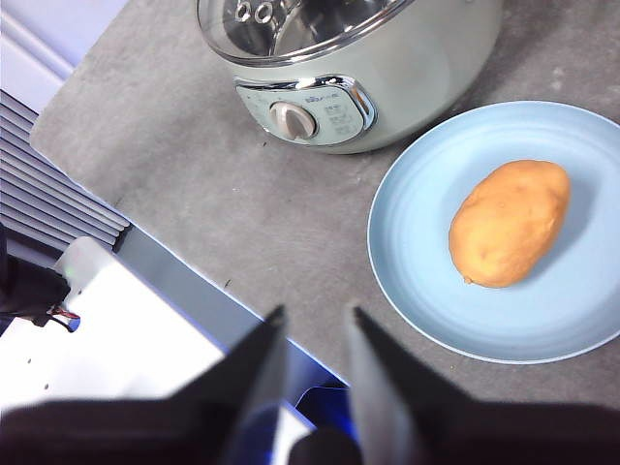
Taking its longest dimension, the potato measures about 9.2 cm.
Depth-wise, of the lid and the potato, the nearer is the potato.
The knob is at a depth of 34.8 cm.
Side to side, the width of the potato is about 6.0 cm.
